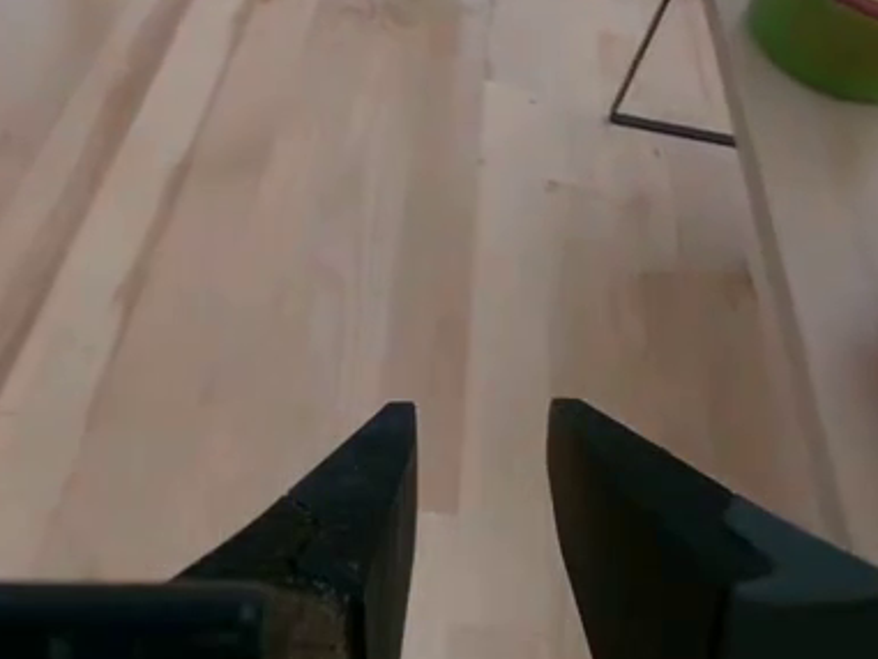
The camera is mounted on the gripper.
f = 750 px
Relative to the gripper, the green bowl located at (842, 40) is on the right.
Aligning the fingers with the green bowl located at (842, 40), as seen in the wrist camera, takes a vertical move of 50 mm up.
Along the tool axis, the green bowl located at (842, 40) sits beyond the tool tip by 269 mm.
